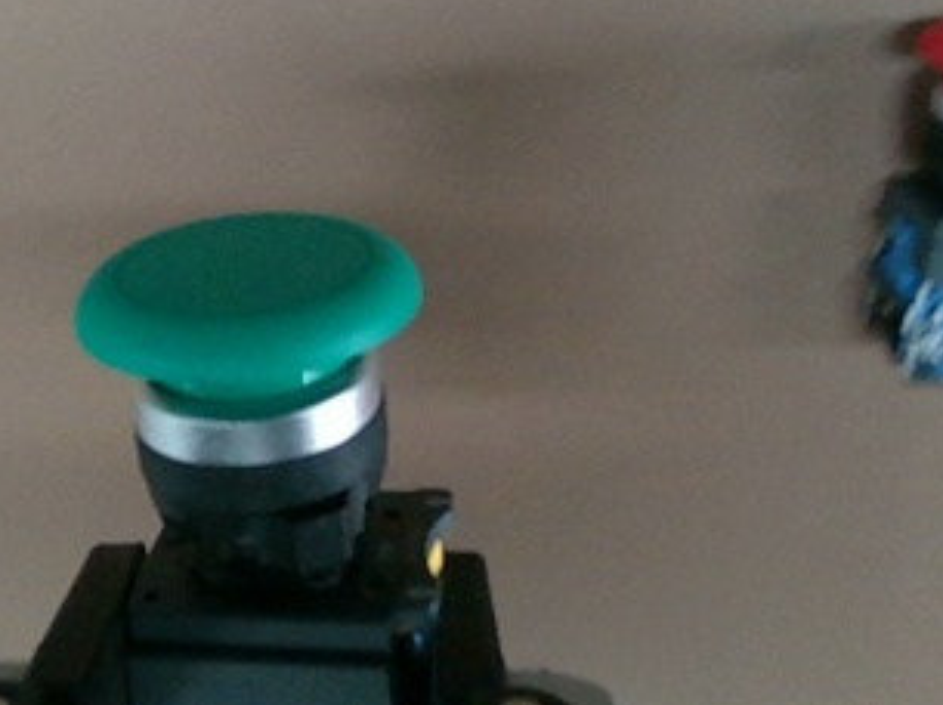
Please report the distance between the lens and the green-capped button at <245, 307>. 131 mm
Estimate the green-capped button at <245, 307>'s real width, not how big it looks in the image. 38 mm
